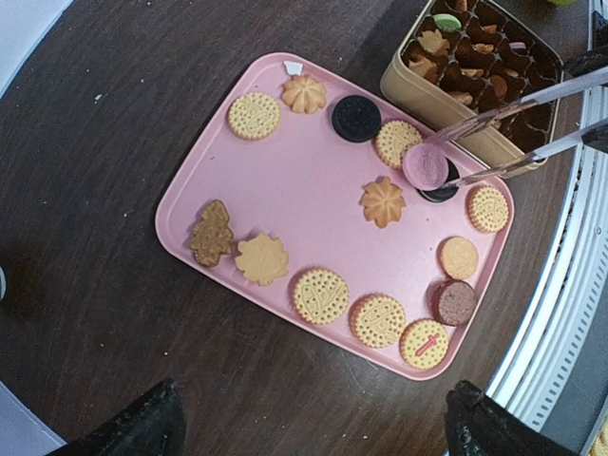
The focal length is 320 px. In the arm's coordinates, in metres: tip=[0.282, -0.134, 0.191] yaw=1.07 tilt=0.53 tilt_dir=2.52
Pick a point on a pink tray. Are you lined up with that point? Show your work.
Pink tray: at (290, 185)
Going straight down, the gripper lands at: (300, 321)
Gap right in the picture ~ -0.010 m
Gap up in the picture ~ 0.116 m
Picture right, in the arm's axes = (cos(yaw), sin(yaw)) = (cos(1.07), sin(1.07)) = (0.480, 0.877)
Picture up, in the arm's axes = (-sin(yaw), cos(yaw)) = (-0.877, 0.480)
Move = gap right * picture right + gap up * picture up = -0.010 * (0.480, 0.877) + 0.116 * (-0.877, 0.480) = (-0.107, 0.047) m
Target = tip + move = (0.282, -0.134) + (-0.107, 0.047) = (0.175, -0.087) m
Length of the move = sqrt((-0.107)**2 + 0.047**2) = 0.117 m
Lined up (within 0.02 m)? 0.117 >= 0.02, so no
